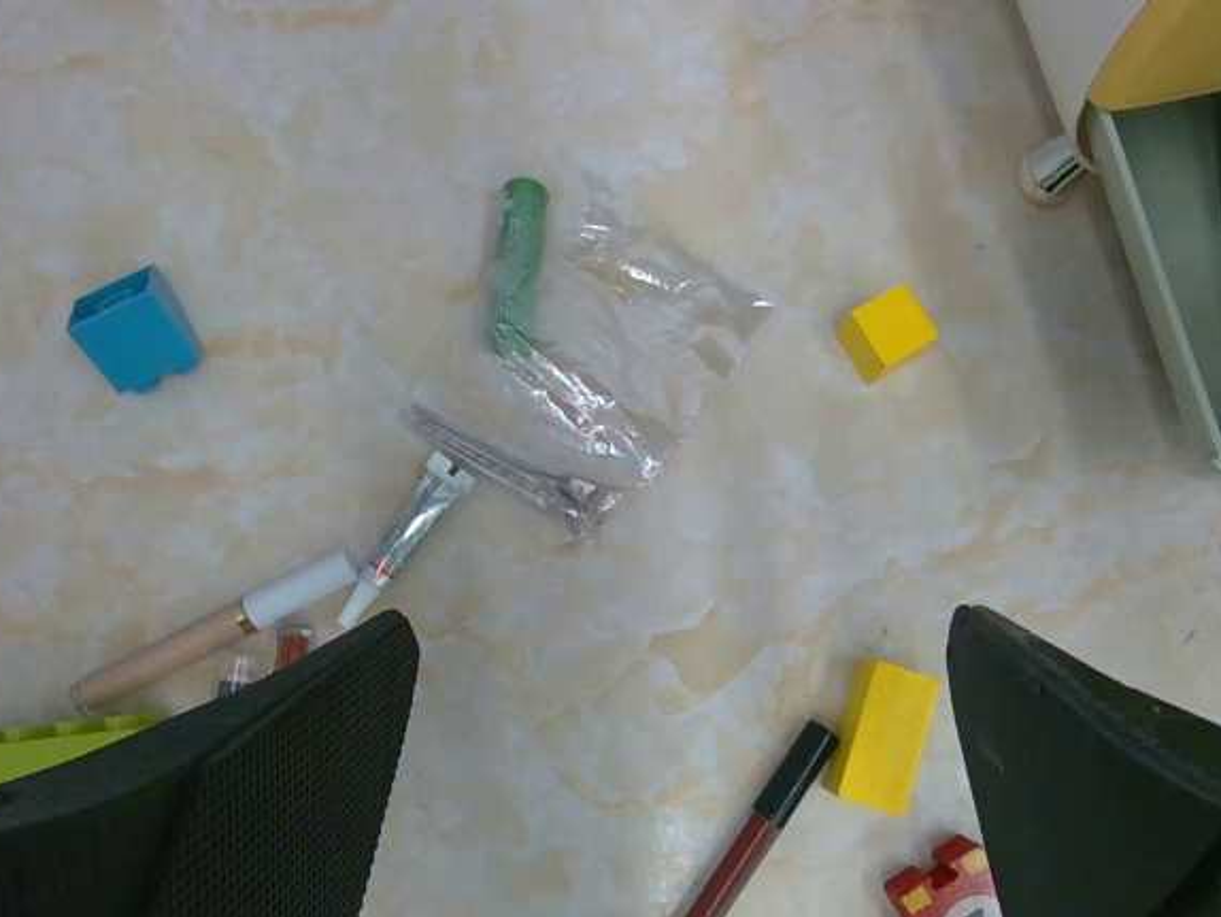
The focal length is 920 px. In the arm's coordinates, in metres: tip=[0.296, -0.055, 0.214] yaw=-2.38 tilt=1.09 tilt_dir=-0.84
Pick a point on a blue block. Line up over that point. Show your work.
Blue block: pixel (130, 324)
Spot straight below the gripper: (647, 679)
Error right in the picture ≈ -0.186 m
Error up in the picture ≈ 0.119 m
Picture right, in the arm's axes = (cos(yaw), sin(yaw)) = (cos(-2.38), sin(-2.38)) = (-0.724, -0.690)
Picture up, in the arm's axes = (-sin(yaw), cos(yaw)) = (0.690, -0.724)
Move = error right × picture right + error up × picture up = -0.186 × (-0.724, -0.690) + 0.119 × (0.690, -0.724) = (0.217, 0.042) m
New position = tip + move = (0.296, -0.055) + (0.217, 0.042) = (0.513, -0.013) m
Length of the move = √(0.217² + 0.042²) = 0.221 m
Lined up already (within 0.02 m)? 0.221 ≥ 0.02, so no
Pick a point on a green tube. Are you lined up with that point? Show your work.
Green tube: pixel (524, 192)
Spot straight below the gripper: (647, 679)
Error right in the picture ≈ -0.050 m
Error up in the picture ≈ 0.182 m
Picture right, in the arm's axes = (cos(yaw), sin(yaw)) = (cos(-2.38), sin(-2.38)) = (-0.724, -0.690)
Picture up, in the arm's axes = (-sin(yaw), cos(yaw)) = (0.690, -0.724)
Move = error right × picture right + error up × picture up = -0.050 × (-0.724, -0.690) + 0.182 × (0.690, -0.724) = (0.162, -0.097) m
New position = tip + move = (0.296, -0.055) + (0.162, -0.097) = (0.458, -0.152) m
Length of the move = √(0.162² + (-0.097)²) = 0.189 m
Lined up (within 0.02 m)? 0.189 ≥ 0.02, so no
